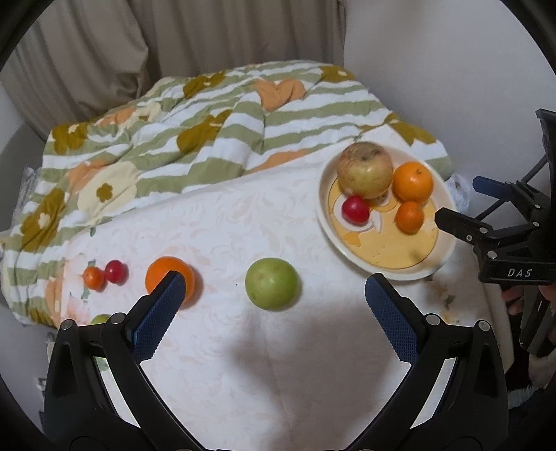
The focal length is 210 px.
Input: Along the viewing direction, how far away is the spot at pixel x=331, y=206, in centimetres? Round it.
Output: 26 centimetres
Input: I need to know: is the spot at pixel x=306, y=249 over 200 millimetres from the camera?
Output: yep
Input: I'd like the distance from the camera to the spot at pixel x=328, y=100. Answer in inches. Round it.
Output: 28 inches
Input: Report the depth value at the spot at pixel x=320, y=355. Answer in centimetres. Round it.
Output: 18 centimetres
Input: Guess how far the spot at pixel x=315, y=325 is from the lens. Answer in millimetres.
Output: 195 millimetres
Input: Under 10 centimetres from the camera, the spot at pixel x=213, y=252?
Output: nope
